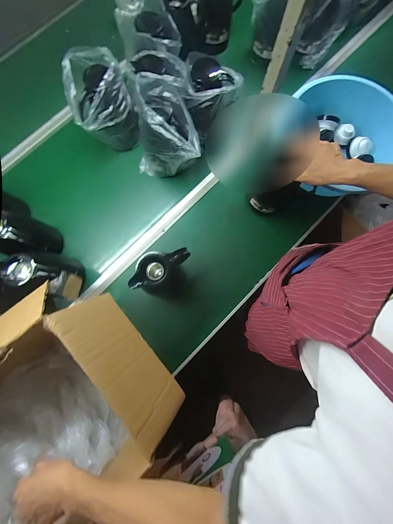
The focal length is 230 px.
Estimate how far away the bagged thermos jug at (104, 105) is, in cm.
67.0
